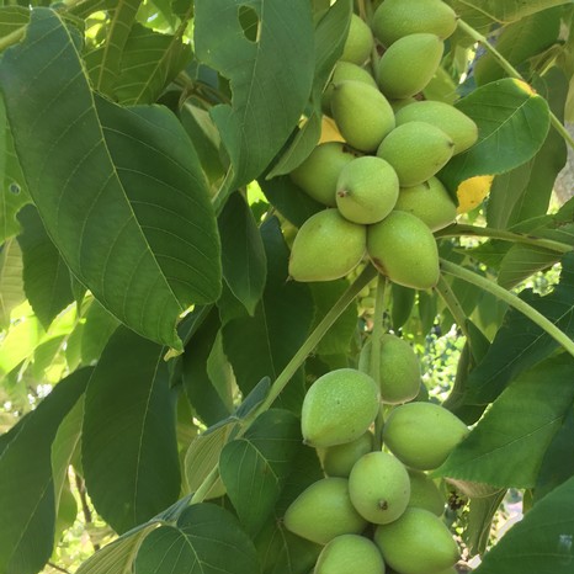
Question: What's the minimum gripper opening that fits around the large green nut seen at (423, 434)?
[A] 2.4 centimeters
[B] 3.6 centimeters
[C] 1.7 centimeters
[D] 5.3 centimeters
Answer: [B]

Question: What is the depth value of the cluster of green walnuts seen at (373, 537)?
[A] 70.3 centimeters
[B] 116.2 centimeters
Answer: [A]

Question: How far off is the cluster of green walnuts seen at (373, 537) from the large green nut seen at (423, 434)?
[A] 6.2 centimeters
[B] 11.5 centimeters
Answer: [A]

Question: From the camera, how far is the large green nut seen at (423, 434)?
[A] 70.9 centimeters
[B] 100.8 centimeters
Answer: [A]

